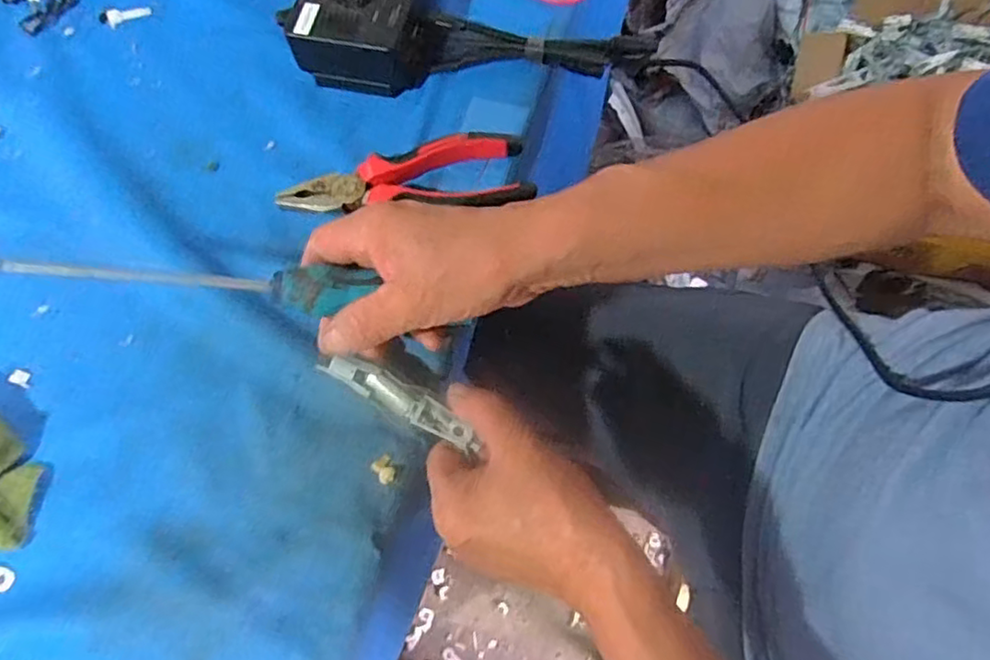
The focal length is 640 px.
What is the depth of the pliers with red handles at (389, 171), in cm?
41.6
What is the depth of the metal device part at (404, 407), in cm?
35.6
